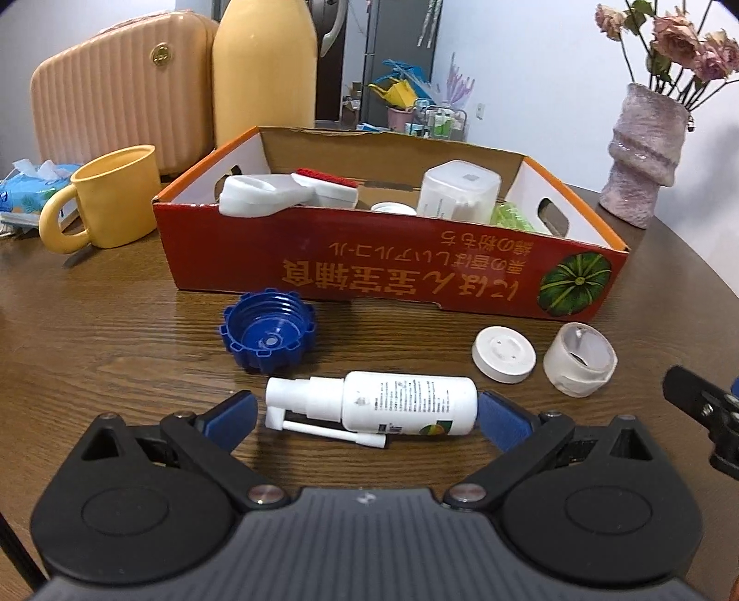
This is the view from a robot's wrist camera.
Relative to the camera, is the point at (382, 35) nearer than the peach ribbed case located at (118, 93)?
Nope.
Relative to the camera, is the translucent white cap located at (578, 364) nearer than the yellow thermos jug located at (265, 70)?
Yep.
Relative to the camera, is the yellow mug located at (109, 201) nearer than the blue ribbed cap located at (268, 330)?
Nope.
